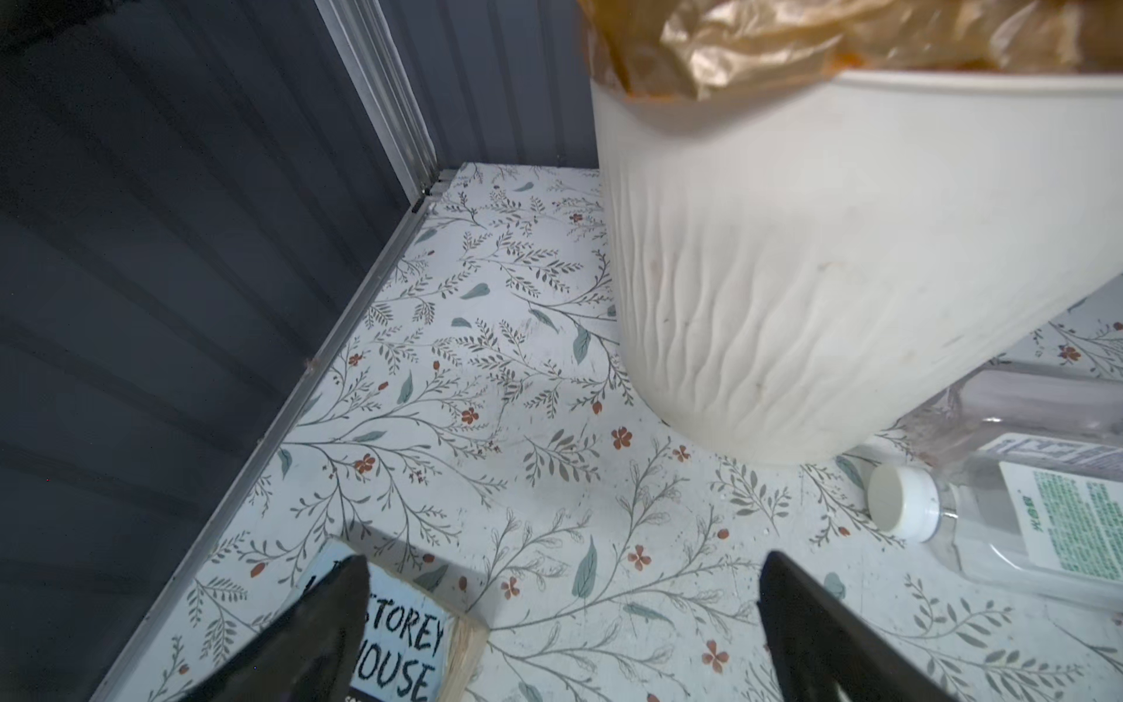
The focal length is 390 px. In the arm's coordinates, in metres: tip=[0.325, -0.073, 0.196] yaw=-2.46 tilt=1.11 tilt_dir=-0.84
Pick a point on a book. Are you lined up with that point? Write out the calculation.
Book: at (401, 644)
Going straight down, the gripper lands at: (592, 627)
Error right in the image ≈ -0.109 m
Error up in the image ≈ -0.008 m
Image right, in the arm's axes = (cos(yaw), sin(yaw)) = (cos(-2.46), sin(-2.46)) = (-0.777, -0.630)
Image up, in the arm's axes = (-sin(yaw), cos(yaw)) = (0.630, -0.777)
Move = error right * image right + error up * image up = -0.109 * (-0.777, -0.630) + (-0.008) * (0.630, -0.777) = (0.080, 0.075) m
New position = tip + move = (0.325, -0.073) + (0.080, 0.075) = (0.405, 0.002) m
Distance to move = sqrt(0.080^2 + 0.075^2) = 0.110 m
Lined up (within 0.02 m)? 0.110 >= 0.02, so no
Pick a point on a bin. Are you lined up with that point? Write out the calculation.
Bin: at (820, 274)
Going straight down, the gripper lands at: (592, 627)
Error right in the image ≈ 0.089 m
Error up in the image ≈ 0.083 m
Image right, in the arm's axes = (cos(yaw), sin(yaw)) = (cos(-2.46), sin(-2.46)) = (-0.777, -0.630)
Image up, in the arm's axes = (-sin(yaw), cos(yaw)) = (0.630, -0.777)
Move = error right * image right + error up * image up = 0.089 * (-0.777, -0.630) + 0.083 * (0.630, -0.777) = (-0.017, -0.121) m
New position = tip + move = (0.325, -0.073) + (-0.017, -0.121) = (0.308, -0.194) m
Distance to move = sqrt((-0.017)^2 + (-0.121)^2) = 0.122 m
Lined up (within 0.02 m)? 0.122 >= 0.02, so no
